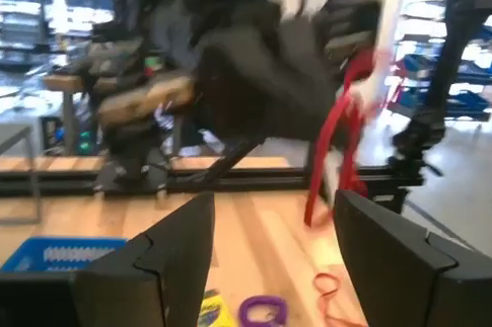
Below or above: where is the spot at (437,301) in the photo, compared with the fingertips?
Below.
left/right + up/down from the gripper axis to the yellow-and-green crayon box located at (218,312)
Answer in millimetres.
Left: 43 millimetres, down: 233 millimetres.
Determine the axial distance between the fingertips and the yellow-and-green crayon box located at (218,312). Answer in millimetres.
About 176 millimetres.
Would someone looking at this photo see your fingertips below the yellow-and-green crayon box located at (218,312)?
No.
